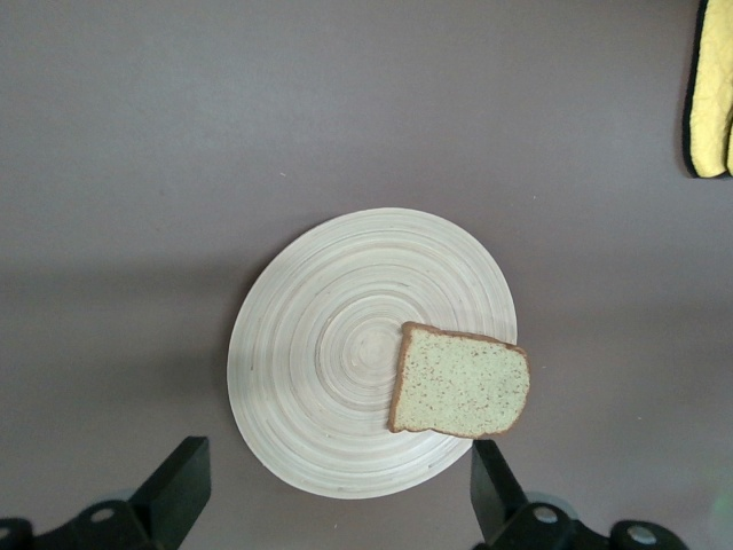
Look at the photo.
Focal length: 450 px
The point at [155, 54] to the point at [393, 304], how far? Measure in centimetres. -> around 30.3 centimetres
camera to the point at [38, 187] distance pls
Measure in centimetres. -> around 34.4 centimetres
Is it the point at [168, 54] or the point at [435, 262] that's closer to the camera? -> the point at [168, 54]
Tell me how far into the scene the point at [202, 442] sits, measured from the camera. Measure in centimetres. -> around 14.7 centimetres
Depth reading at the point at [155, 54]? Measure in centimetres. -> around 35.2 centimetres
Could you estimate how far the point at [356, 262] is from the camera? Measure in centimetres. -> around 42.7 centimetres
